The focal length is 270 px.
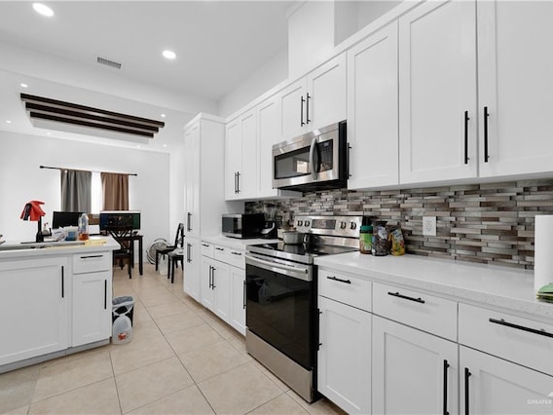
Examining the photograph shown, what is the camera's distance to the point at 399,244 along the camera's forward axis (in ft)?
6.01

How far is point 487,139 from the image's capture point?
1258mm

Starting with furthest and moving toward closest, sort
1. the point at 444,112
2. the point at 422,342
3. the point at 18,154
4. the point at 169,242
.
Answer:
the point at 169,242
the point at 18,154
the point at 444,112
the point at 422,342

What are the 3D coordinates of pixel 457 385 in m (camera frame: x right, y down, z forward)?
(0.72, 0.71, 1.08)

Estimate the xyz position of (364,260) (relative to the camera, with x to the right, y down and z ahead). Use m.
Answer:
(0.53, 0.32, 1.63)

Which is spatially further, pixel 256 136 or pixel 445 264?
pixel 256 136

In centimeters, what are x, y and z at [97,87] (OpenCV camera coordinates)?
(-229, -154, 339)

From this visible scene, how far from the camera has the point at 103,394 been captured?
5.72 ft

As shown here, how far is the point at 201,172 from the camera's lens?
3.23 m

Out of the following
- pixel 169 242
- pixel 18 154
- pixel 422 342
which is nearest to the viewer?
pixel 422 342

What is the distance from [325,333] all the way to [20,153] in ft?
22.1

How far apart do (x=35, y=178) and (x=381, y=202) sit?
666cm

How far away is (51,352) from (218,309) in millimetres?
1384

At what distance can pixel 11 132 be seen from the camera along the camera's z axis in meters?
5.12

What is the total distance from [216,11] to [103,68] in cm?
188

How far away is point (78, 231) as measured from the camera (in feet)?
8.75

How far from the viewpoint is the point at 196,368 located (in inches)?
80.4

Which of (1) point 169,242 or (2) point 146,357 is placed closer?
(2) point 146,357

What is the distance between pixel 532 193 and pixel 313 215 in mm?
1504

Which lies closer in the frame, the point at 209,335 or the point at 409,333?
the point at 409,333

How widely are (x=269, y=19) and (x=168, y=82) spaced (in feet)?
6.08

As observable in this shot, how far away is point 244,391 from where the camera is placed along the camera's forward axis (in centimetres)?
179

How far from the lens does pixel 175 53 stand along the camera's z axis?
3124 millimetres
